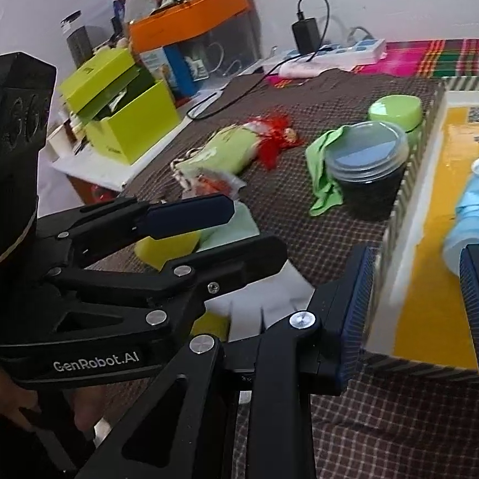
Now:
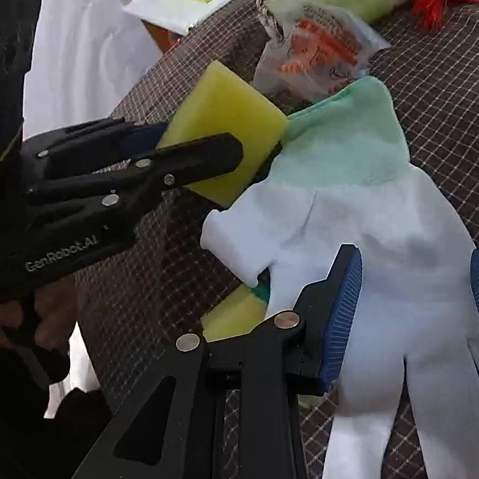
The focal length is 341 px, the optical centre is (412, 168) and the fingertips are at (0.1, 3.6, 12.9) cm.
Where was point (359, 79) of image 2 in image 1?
[234, 205]
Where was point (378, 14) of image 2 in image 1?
[241, 166]
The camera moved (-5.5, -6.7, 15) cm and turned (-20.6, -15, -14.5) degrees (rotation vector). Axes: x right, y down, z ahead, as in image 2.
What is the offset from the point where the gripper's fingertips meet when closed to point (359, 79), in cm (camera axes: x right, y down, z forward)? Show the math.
Same point in image 1: (234, 205)
Lens distortion: noticeable, but triangulation still works here
Without the rotation = (234, 205) rotated by (20.6, 15, 14.5) degrees = (342, 50)
Shift in y = 50 − 79 = -29 px
Pixels from centre = 50 − 168 = -118 px
Depth = (focal length × move down − pixels from centre × move ahead) / shift = (341 × (-6.7) − (-118) × 15) / (-29) = (-2284.7 − (-1770)) / (-29) = -514.7 / (-29) = 17.7 cm
Right of the camera ≈ -2.8 cm
Down from the camera ≈ -4.8 cm
From the fingertips = (right, down, depth) − fingertips = (-2.8, -4.8, 17.7) − (0.1, 3.6, 12.9) = (-2.9, -8.4, 4.8) cm
Between the fingers? no
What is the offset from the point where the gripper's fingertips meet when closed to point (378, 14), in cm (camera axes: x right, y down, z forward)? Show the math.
Same point in image 1: (241, 166)
Lens distortion: too large to triangulate
Estimated depth ≈ 21.9 cm
Right of the camera ≈ -2.4 cm
Down from the camera ≈ -10.8 cm
From the fingertips = (right, down, depth) − fingertips = (-2.4, -10.8, 21.9) − (0.1, 3.6, 12.9) = (-2.5, -14.4, 9.0) cm
Between the fingers? no
